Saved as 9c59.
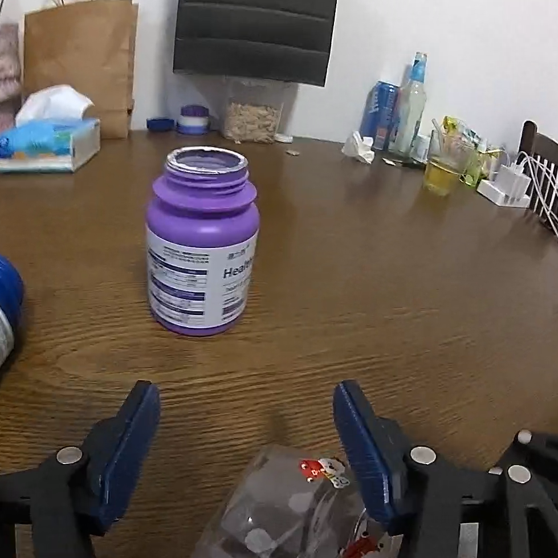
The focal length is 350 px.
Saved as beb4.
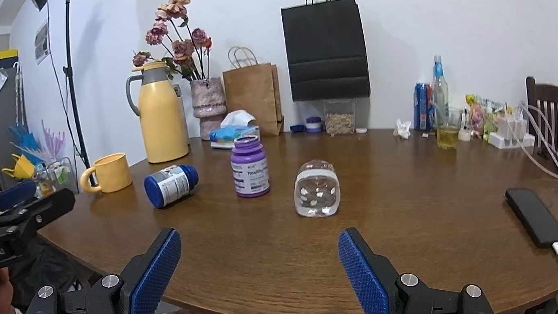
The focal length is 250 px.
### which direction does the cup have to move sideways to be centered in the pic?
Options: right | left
right

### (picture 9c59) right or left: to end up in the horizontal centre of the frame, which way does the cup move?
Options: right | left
left

